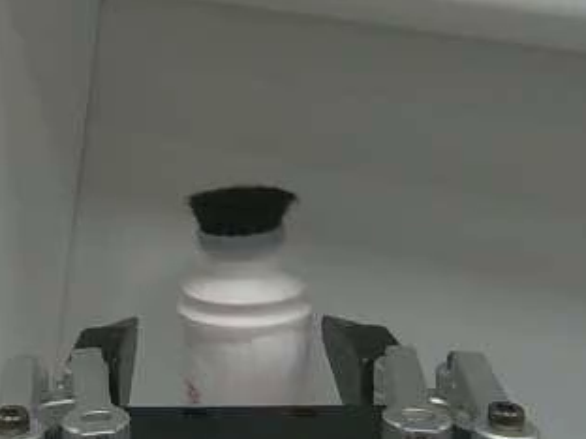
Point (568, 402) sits 27.4 centimetres from the camera.
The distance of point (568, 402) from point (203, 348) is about 14.3 centimetres.
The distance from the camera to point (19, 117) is 20.4 centimetres.
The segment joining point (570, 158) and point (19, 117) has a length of 18.1 centimetres.
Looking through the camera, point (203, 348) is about 19.9 centimetres away.
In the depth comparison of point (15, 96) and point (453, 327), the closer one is point (15, 96).
